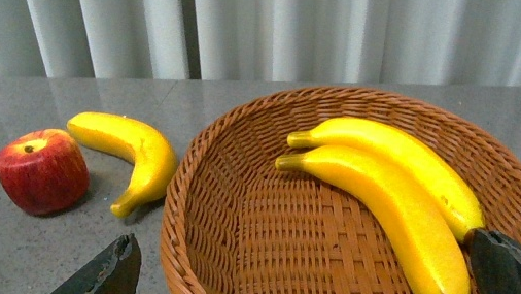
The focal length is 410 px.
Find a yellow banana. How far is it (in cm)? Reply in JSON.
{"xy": [450, 192], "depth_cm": 30.6}
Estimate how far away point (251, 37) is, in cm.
65.4
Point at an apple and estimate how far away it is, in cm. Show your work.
Position in the image: (40, 168)
Endpoints: (27, 134), (58, 210)
Apparent span = √((58 - 27)² + (210 - 134)²) = 82 px
Physical span ≈ 7.2 cm
Distance = focal length × physical span / apparent span = 410 × 7.2 / 82 = 36.0 cm
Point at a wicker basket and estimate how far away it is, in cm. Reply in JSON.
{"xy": [285, 276], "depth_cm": 27.9}
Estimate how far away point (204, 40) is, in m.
0.630
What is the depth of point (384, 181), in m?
0.316
